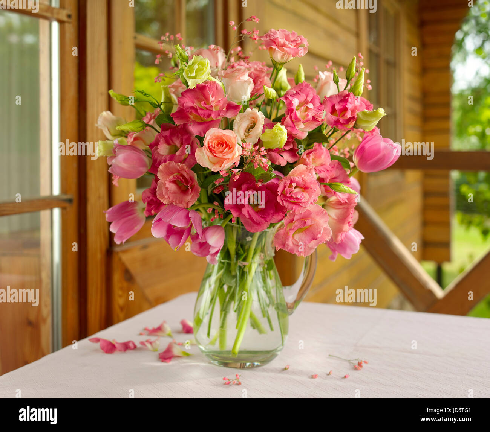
(1) Width across the pink tulip near column 176, row 225, please. No need to be exact.
Solution: About 66 mm
(2) teleop here, will the deep pink flower near column 204, row 107 fit between the pads at 200 mm open? Answer yes or no.
Solution: Yes
(3) the bouquet of flowers near column 247, row 165 how wide
No need to be exact.
Solution: About 429 mm
